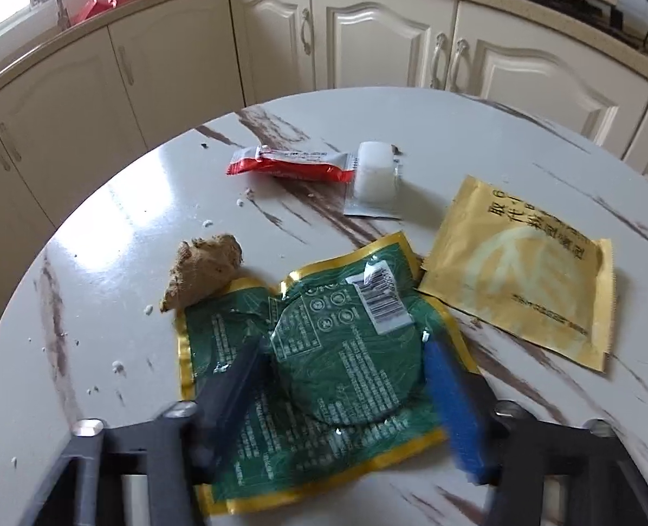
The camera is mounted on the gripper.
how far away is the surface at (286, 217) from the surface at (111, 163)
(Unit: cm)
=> 108.8 cm
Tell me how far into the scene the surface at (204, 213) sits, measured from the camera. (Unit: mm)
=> 184 mm
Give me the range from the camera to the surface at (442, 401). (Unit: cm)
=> 9.4 cm
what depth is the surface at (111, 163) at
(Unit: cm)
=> 94.4 cm
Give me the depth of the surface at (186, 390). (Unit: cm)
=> 12.2 cm
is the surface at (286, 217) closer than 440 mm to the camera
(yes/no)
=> yes
